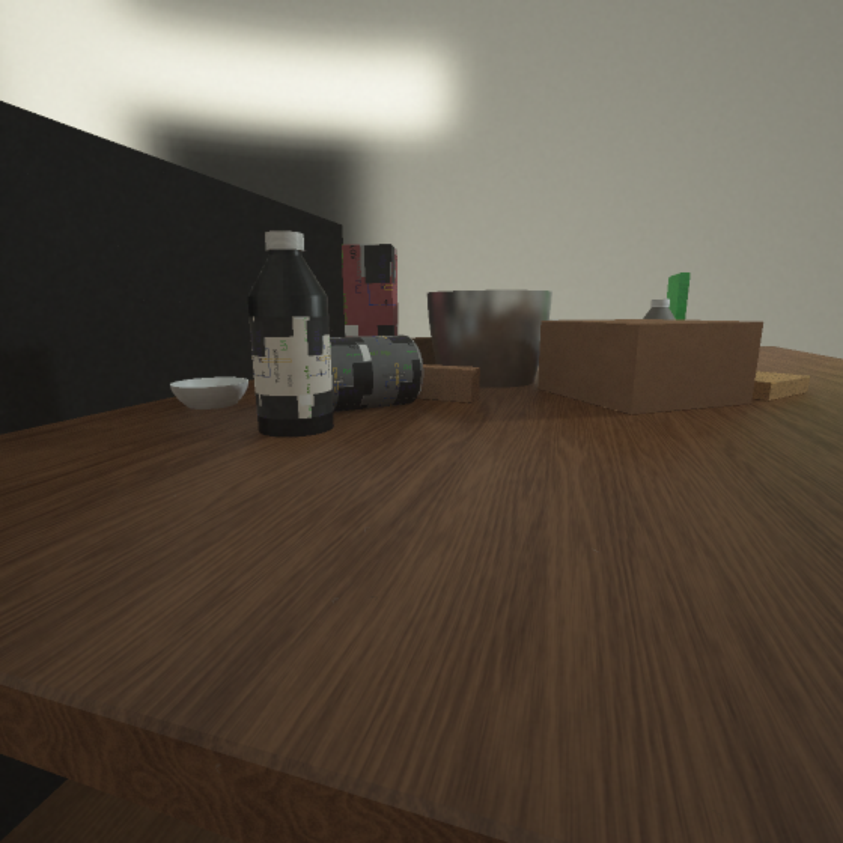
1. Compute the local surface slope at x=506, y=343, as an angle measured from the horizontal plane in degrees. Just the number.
80
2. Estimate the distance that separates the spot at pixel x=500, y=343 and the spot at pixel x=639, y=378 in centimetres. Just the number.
19.3
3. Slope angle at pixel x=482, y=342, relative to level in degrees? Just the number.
81
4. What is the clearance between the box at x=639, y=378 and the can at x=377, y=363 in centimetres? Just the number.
17.7
